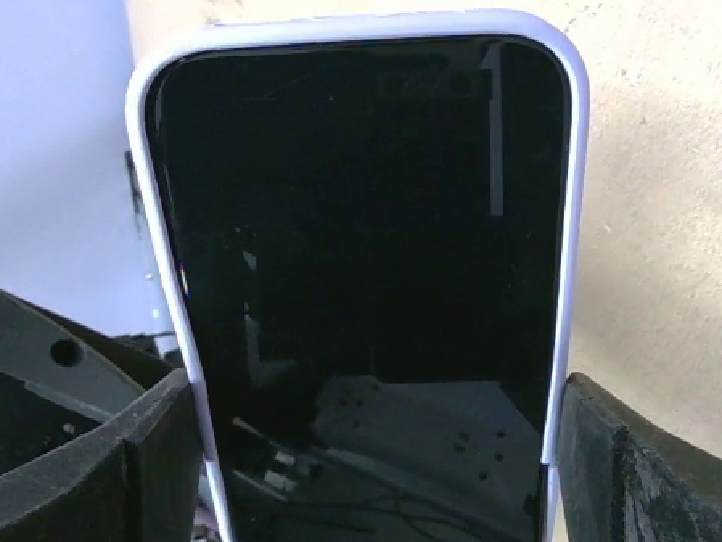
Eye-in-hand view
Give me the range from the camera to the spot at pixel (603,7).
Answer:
19.0 centimetres.
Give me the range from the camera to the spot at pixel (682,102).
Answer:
17.7 centimetres.
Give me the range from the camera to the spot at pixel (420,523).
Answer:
14.9 centimetres.
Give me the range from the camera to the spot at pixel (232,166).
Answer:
11.7 centimetres.
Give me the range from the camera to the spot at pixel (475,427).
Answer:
13.8 centimetres.
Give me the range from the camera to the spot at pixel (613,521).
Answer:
10.3 centimetres.
